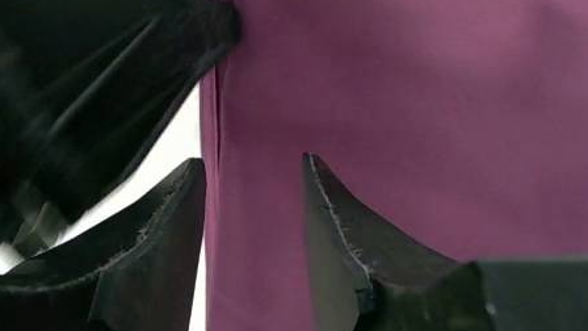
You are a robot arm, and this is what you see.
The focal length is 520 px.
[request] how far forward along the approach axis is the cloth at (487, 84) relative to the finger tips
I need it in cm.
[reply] 1.8
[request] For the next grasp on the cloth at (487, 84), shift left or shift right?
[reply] right
